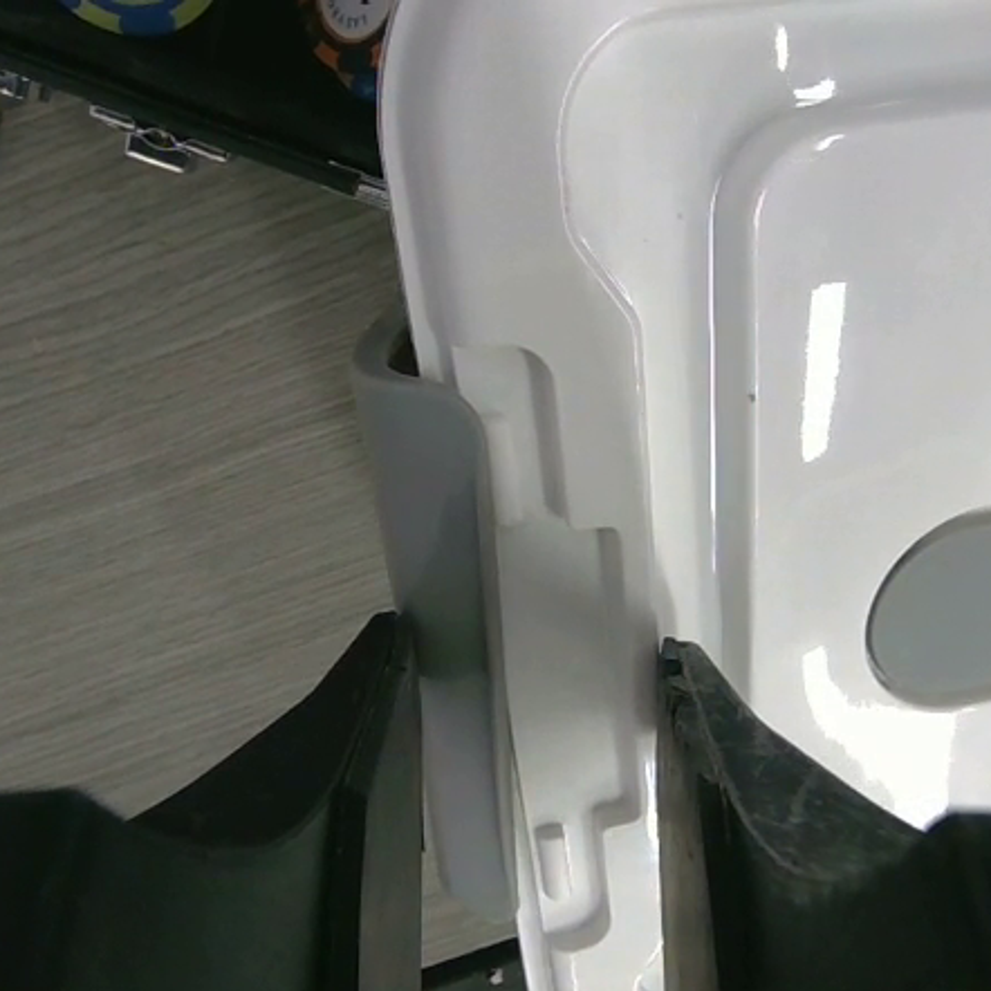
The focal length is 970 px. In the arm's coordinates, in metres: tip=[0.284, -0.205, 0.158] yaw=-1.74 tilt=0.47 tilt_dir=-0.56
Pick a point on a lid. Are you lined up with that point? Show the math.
Lid: at (989, 292)
Where the gripper would land: (550, 659)
Error right in the picture ≈ 0.059 m
Error up in the picture ≈ 0.056 m
Picture right, in the arm's axes = (cos(yaw), sin(yaw)) = (cos(-1.74), sin(-1.74)) = (-0.168, -0.986)
Picture up, in the arm's axes = (-sin(yaw), cos(yaw)) = (0.986, -0.168)
Move = error right * picture right + error up * picture up = 0.059 * (-0.168, -0.986) + 0.056 * (0.986, -0.168) = (0.045, -0.068) m
Goal = tip + move = (0.284, -0.205) + (0.045, -0.068) = (0.329, -0.273) m
Distance to move = sqrt(0.045^2 + (-0.068)^2) = 0.082 m
Lined up (within 0.02 m)? 0.082 >= 0.02, so no
